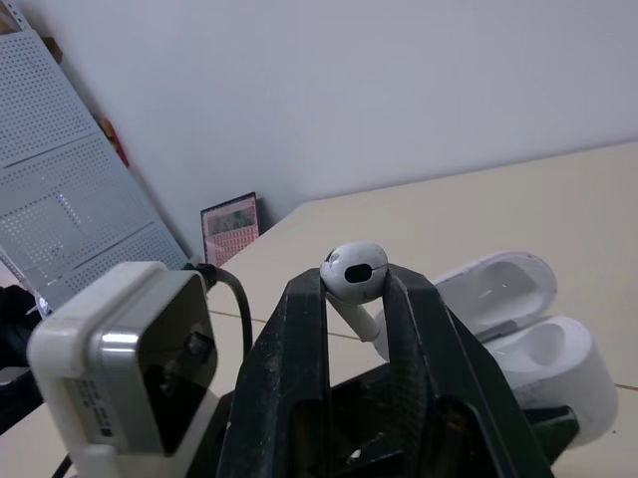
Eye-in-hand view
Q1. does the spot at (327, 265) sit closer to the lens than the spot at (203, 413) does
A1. Yep.

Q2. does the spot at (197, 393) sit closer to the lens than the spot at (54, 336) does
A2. Nope.

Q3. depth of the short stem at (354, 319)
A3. 105 millimetres.

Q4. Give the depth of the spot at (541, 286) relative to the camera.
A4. 107 millimetres.

